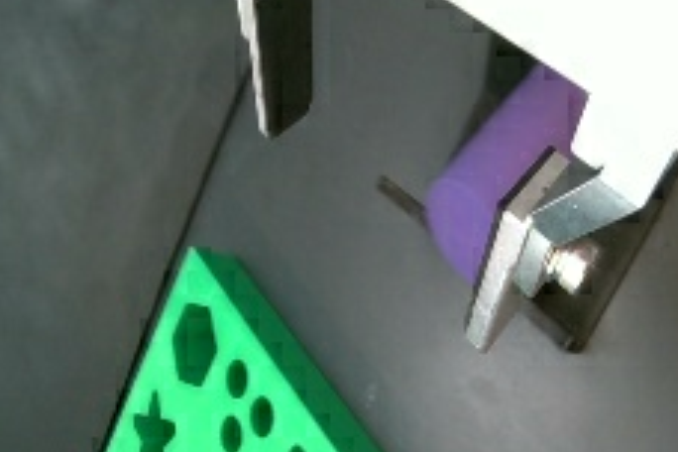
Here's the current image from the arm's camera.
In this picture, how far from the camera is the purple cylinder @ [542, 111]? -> From the lens, the purple cylinder @ [542, 111] is about 8.8 in away.
